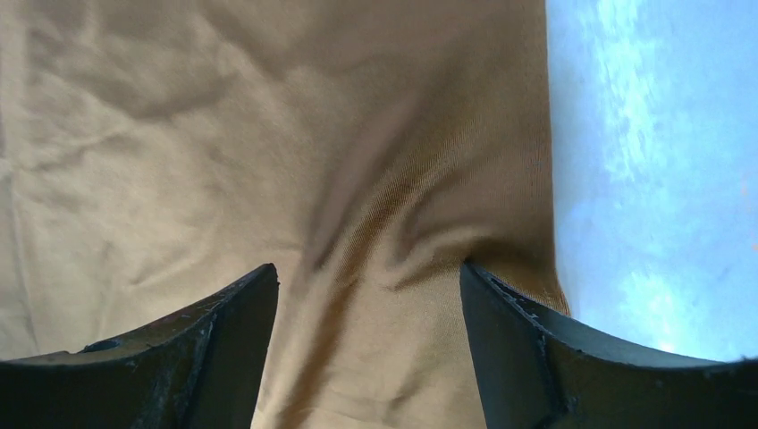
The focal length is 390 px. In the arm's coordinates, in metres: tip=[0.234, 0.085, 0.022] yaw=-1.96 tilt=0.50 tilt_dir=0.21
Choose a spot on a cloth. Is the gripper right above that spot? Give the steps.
Cloth: pixel (308, 136)
Where the gripper would land: (377, 255)
Error right in the image ≈ -0.026 m
Error up in the image ≈ 0.048 m
Image right, in the arm's axes = (cos(yaw), sin(yaw)) = (cos(-1.96), sin(-1.96)) = (-0.379, -0.925)
Image up, in the arm's axes = (-sin(yaw), cos(yaw)) = (0.925, -0.379)
Move = error right × image right + error up × image up = -0.026 × (-0.379, -0.925) + 0.048 × (0.925, -0.379) = (0.054, 0.006) m
Target = tip + move = (0.234, 0.085) + (0.054, 0.006) = (0.288, 0.091) m
Length of the move = √(0.054² + 0.006²) = 0.054 m
Lined up (within 0.02 m)? 0.054 ≥ 0.02, so no
